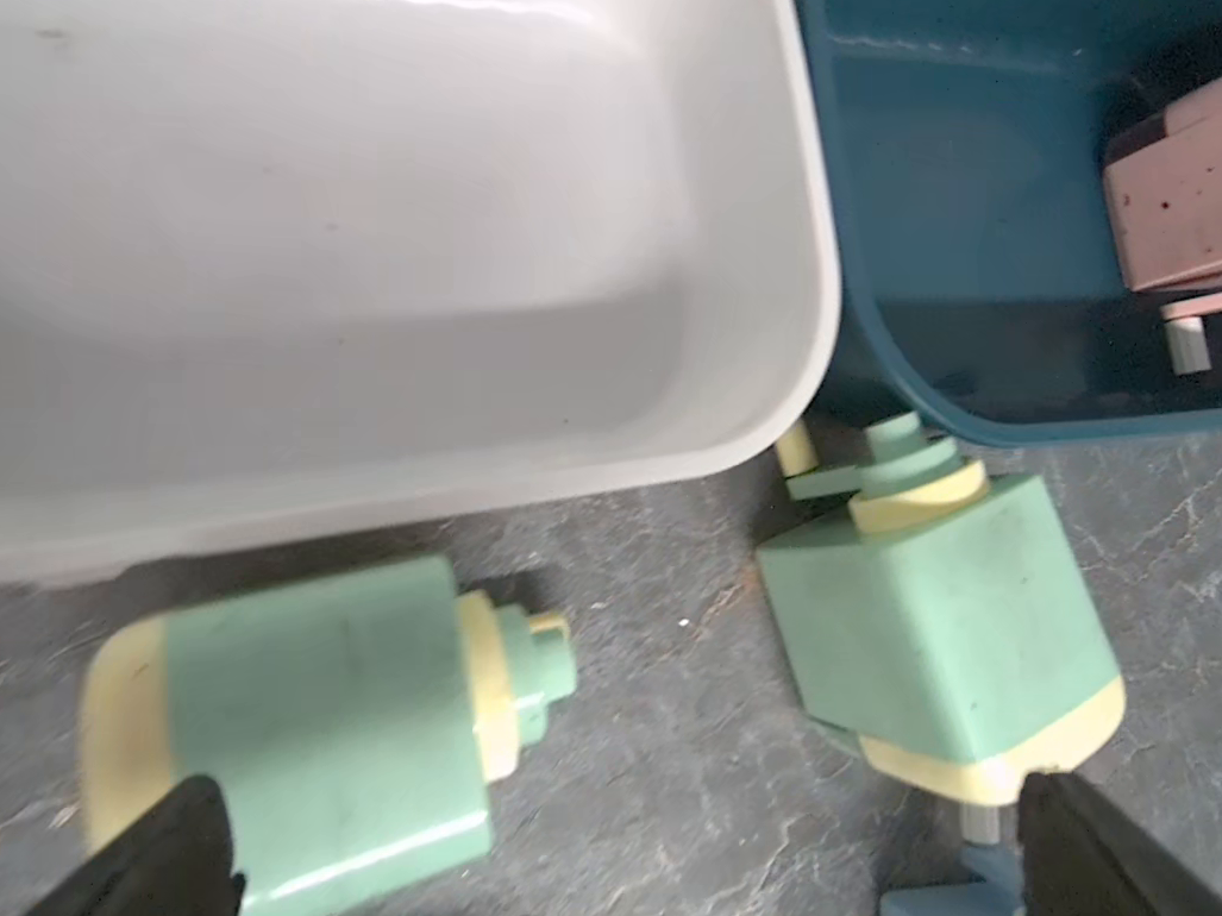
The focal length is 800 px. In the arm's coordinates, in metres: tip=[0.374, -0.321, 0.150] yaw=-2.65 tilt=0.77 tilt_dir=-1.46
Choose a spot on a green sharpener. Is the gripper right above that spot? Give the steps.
Green sharpener: at (331, 738)
Going straight down, the gripper lands at: (508, 738)
Offset right in the picture ~ -0.031 m
Offset up in the picture ~ 0.003 m
Picture right, in the arm's axes = (cos(yaw), sin(yaw)) = (cos(-2.65), sin(-2.65)) = (-0.882, -0.472)
Picture up, in the arm's axes = (-sin(yaw), cos(yaw)) = (0.472, -0.882)
Move = offset right * picture right + offset up * picture up = -0.031 * (-0.882, -0.472) + 0.003 * (0.472, -0.882) = (0.029, 0.012) m
Target = tip + move = (0.374, -0.321) + (0.029, 0.012) = (0.403, -0.309) m
Length of the move = sqrt(0.029**2 + 0.012**2) = 0.031 m
Lined up (within 0.02 m)? 0.031 >= 0.02, so no
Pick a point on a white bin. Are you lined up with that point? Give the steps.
White bin: at (155, 181)
Going straight down, the gripper lands at: (508, 738)
Offset right in the picture ~ -0.085 m
Offset up in the picture ~ 0.126 m
Picture right, in the arm's axes = (cos(yaw), sin(yaw)) = (cos(-2.65), sin(-2.65)) = (-0.882, -0.472)
Picture up, in the arm's axes = (-sin(yaw), cos(yaw)) = (0.472, -0.882)
Move = offset right * picture right + offset up * picture up = -0.085 * (-0.882, -0.472) + 0.126 * (0.472, -0.882) = (0.134, -0.071) m
Target = tip + move = (0.374, -0.321) + (0.134, -0.071) = (0.508, -0.392) m
Length of the move = sqrt(0.134**2 + (-0.071)**2) = 0.152 m
Lined up (within 0.02 m)? 0.152 >= 0.02, so no
